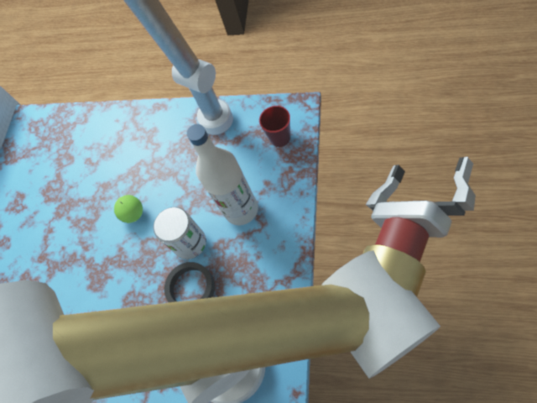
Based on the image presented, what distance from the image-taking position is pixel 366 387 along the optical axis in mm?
1495

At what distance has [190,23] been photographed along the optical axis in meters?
2.306

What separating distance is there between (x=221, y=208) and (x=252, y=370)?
305mm

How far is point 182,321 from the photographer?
44.1 cm

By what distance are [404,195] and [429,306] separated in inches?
16.42

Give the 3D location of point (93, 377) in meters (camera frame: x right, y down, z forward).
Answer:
(-0.151, 0.152, 0.403)

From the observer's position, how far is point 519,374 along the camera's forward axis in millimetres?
1433

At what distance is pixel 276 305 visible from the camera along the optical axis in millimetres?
483

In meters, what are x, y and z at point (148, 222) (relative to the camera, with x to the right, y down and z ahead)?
(-0.261, 0.045, 1.021)

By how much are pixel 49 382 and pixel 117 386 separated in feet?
0.210

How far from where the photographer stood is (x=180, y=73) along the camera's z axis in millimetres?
911

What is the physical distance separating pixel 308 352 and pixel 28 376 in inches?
10.27

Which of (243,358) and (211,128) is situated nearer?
(243,358)

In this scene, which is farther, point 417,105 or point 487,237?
point 417,105

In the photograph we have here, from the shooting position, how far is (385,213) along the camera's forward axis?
0.600 m

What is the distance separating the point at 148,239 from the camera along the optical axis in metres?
1.003
